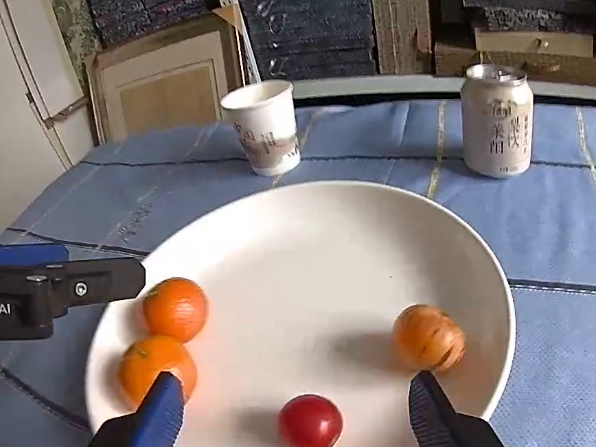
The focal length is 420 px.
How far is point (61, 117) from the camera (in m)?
1.320
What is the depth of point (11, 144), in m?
1.157
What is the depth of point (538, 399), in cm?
19.5
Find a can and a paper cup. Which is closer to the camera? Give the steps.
Can: at (495, 95), depth ~ 29.2 cm
Paper cup: at (259, 113), depth ~ 37.9 cm
Compare the depths: 29.2 < 37.9
Closer: can
